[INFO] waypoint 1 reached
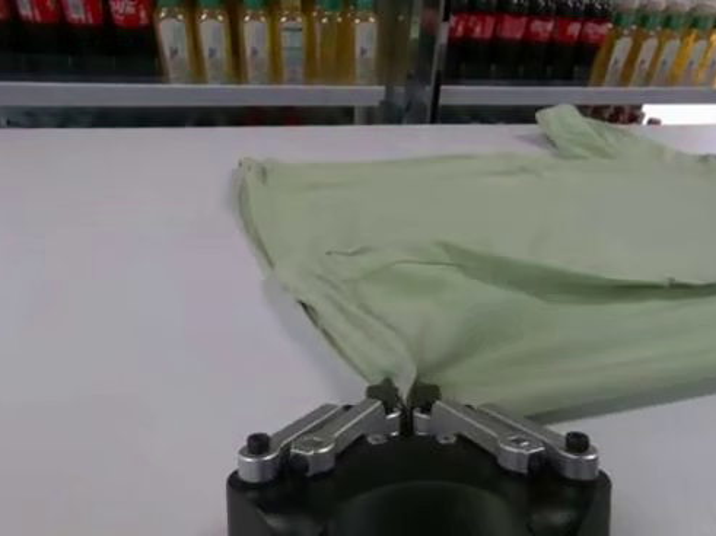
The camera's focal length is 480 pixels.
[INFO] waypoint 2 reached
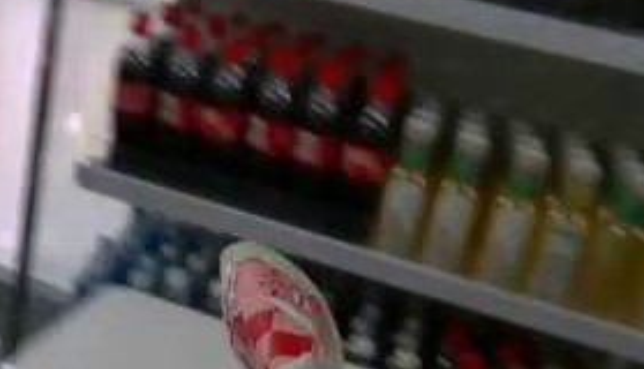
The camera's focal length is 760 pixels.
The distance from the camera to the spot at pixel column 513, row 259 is 42.1in.
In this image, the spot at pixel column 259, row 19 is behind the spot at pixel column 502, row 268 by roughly 12.2in.
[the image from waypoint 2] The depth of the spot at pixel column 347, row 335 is 46.8in.
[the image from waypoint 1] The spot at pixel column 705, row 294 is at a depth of 12.4in.
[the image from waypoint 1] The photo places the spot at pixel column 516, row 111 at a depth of 51.3in.
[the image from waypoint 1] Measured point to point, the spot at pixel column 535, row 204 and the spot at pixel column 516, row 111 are 39.6in apart.
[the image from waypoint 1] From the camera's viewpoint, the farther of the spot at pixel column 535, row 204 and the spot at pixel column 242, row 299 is the spot at pixel column 535, row 204.
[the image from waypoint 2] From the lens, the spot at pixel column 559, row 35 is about 39.2in away.
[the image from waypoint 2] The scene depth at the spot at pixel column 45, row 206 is 70.3in.
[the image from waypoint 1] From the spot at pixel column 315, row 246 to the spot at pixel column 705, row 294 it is 10.4in.
